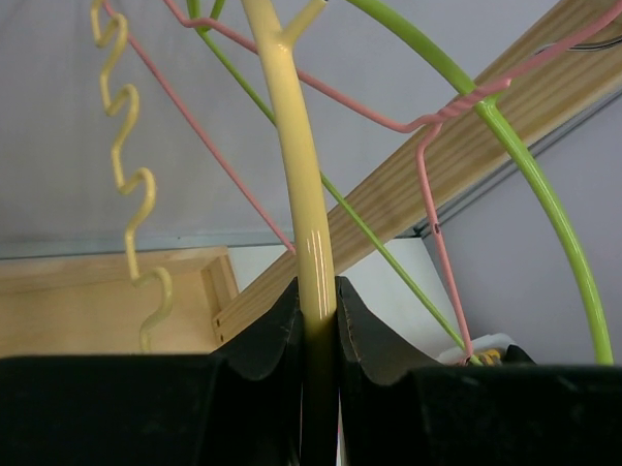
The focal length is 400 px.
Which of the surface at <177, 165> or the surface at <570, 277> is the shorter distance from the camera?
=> The surface at <177, 165>.
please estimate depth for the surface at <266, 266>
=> 68.3 cm.
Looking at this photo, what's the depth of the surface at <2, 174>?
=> 41.7 cm.
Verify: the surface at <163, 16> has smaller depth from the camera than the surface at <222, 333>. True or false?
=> True.
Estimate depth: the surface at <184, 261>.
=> 57.3 cm.
